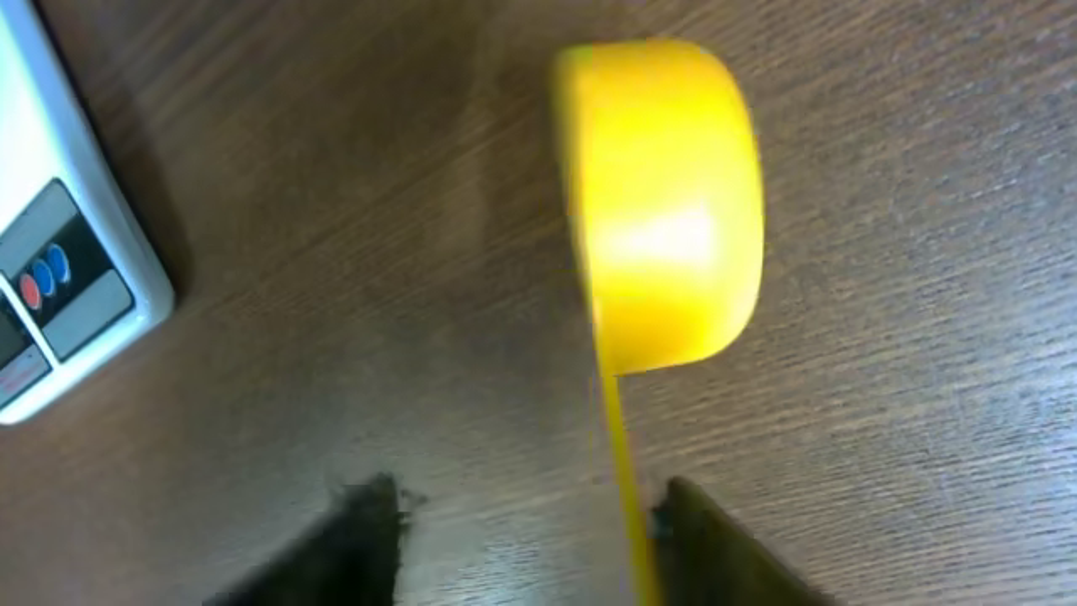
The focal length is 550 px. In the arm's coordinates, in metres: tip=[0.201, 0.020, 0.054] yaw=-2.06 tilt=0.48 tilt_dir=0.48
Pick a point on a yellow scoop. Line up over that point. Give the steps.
Yellow scoop: pixel (660, 165)
Where the gripper would land: (622, 394)
Offset right in the image ≈ 0.017 m
Offset up in the image ≈ 0.058 m
Image right, in the arm's axes = (cos(yaw), sin(yaw)) = (cos(-2.06), sin(-2.06)) = (-0.470, -0.883)
Image up, in the arm's axes = (-sin(yaw), cos(yaw)) = (0.883, -0.470)
Move = offset right × image right + offset up × image up = 0.017 × (-0.470, -0.883) + 0.058 × (0.883, -0.470) = (0.043, -0.042) m
Target = tip + move = (0.201, 0.020) + (0.043, -0.042) = (0.244, -0.022) m
Distance to move = √(0.043² + (-0.042)²) = 0.060 m
Lined up to begin with (within 0.02 m)? 0.060 ≥ 0.02, so no
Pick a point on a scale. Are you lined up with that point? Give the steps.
Scale: pixel (84, 280)
Where the gripper would land: (622, 394)
Offset right in the image ≈ -0.212 m
Offset up in the image ≈ 0.022 m
Image right, in the arm's axes = (cos(yaw), sin(yaw)) = (cos(-2.06), sin(-2.06)) = (-0.470, -0.883)
Image up, in the arm's axes = (-sin(yaw), cos(yaw)) = (0.883, -0.470)
Move = offset right × image right + offset up × image up = -0.212 × (-0.470, -0.883) + 0.022 × (0.883, -0.470) = (0.119, 0.177) m
Target = tip + move = (0.201, 0.020) + (0.119, 0.177) = (0.320, 0.197) m
Distance to move = √(0.119² + 0.177²) = 0.213 m
Lined up (within 0.02 m)? 0.213 ≥ 0.02, so no
